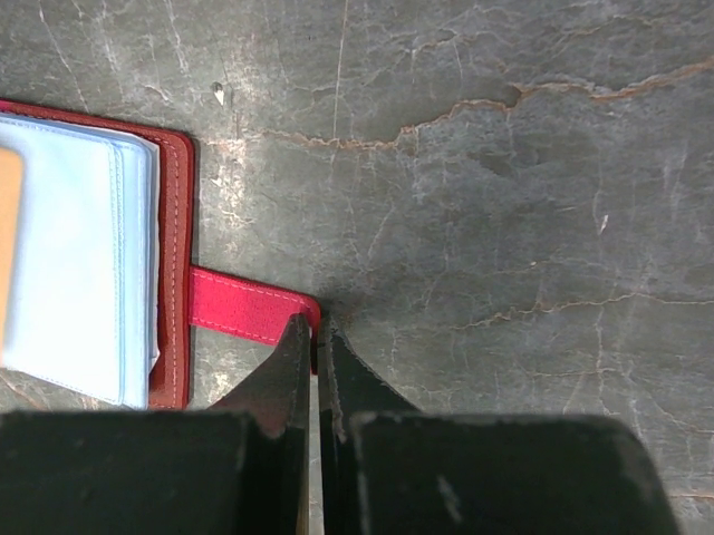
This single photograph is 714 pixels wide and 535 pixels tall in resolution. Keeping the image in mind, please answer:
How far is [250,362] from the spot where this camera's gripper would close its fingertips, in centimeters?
3.2

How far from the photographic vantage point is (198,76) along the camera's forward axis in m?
0.128

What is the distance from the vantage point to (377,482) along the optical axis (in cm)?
3.2

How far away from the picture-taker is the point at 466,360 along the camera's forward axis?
0.150 meters

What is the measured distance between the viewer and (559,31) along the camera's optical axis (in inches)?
4.41

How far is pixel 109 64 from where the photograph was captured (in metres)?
0.130

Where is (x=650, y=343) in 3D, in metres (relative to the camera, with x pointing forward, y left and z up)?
(0.138, -0.081, -0.021)

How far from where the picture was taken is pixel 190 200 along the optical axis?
141 millimetres

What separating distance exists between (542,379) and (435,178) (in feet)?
0.227

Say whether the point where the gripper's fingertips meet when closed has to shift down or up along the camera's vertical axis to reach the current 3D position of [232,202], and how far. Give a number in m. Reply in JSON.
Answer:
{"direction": "up", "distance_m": 0.037}

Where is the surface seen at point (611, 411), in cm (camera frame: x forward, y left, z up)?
(14.9, -7.6, -4.3)

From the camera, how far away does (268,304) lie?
15.1 cm

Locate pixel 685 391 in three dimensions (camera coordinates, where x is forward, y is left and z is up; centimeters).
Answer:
(14.3, -9.2, -3.5)

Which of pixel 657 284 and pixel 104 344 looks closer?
pixel 657 284

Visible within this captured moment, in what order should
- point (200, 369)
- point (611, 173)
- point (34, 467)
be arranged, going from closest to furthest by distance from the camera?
point (34, 467)
point (611, 173)
point (200, 369)

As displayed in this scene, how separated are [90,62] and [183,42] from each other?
0.030m

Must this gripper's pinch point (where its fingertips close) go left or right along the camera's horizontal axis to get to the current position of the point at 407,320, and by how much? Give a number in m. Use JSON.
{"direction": "right", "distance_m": 0.028}

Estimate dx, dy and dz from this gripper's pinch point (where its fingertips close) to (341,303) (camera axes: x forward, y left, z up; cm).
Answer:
(0.0, -0.8, 0.6)

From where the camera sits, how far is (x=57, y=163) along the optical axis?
5.28 inches

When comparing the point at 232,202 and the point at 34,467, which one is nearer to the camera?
the point at 34,467

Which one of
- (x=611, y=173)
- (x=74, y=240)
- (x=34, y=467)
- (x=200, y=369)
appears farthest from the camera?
(x=200, y=369)

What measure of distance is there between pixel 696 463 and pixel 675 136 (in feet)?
0.326

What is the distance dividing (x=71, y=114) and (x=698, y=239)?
17.3 cm

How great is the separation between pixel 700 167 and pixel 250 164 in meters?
0.112

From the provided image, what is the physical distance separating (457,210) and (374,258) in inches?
1.06

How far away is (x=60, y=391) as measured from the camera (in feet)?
0.610

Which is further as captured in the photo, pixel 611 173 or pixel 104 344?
pixel 104 344
